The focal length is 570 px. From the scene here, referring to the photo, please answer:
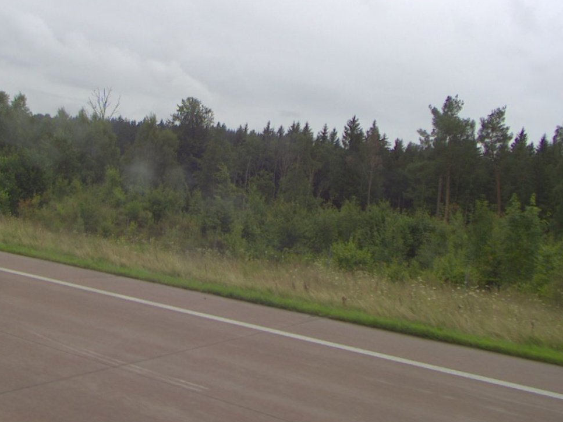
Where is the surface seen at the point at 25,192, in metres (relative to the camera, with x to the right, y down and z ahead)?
(-18.67, -1.30, 39.71)

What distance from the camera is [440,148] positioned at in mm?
75802

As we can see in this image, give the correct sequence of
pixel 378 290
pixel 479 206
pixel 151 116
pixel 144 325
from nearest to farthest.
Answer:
pixel 144 325 → pixel 378 290 → pixel 479 206 → pixel 151 116

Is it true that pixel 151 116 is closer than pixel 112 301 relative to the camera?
No

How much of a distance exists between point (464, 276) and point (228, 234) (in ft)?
38.7

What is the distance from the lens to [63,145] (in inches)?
2390

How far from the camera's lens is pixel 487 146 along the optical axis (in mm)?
74104

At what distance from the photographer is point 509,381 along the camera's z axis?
8.21 metres

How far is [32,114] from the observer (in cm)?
6966

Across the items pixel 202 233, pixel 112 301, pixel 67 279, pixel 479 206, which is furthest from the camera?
pixel 202 233

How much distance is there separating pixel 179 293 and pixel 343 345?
4536mm

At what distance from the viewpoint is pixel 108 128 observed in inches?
2909

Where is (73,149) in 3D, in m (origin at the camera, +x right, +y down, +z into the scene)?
(-22.88, -6.59, 60.80)

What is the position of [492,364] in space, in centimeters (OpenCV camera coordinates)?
(311, 224, 929)

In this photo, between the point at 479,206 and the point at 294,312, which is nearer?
the point at 294,312

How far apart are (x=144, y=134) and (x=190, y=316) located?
195ft

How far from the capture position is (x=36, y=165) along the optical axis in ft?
129

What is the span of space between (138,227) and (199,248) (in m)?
8.91

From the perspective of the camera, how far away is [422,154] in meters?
84.0

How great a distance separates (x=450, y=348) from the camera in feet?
34.1

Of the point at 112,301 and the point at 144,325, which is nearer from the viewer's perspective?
the point at 144,325

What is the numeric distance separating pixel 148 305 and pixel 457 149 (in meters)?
70.7

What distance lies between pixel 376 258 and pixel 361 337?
26.6 metres
